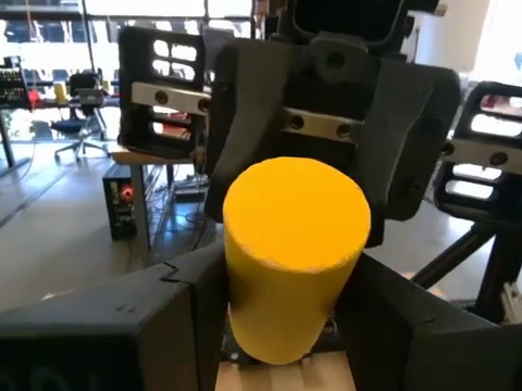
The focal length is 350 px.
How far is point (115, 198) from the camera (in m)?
2.485
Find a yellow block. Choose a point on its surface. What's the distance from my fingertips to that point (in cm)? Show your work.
Where the fingertips would meet: at (277, 260), depth: about 11.0 cm
Yellow block: at (296, 211), depth: about 7.9 cm
Forward = object depth - fingertip depth = 7.9 - 11.0 = -3.1 cm
Right of the fingertips: about 0.1 cm
Down from the fingertips: about -1.6 cm
Total distance = sqrt(forward^2 + right^2 + down^2) = sqrt((-3.1)^2 + 0.1^2 + (-1.6)^2) = 3.5 cm
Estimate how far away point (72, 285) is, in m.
2.088
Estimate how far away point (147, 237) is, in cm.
202.2
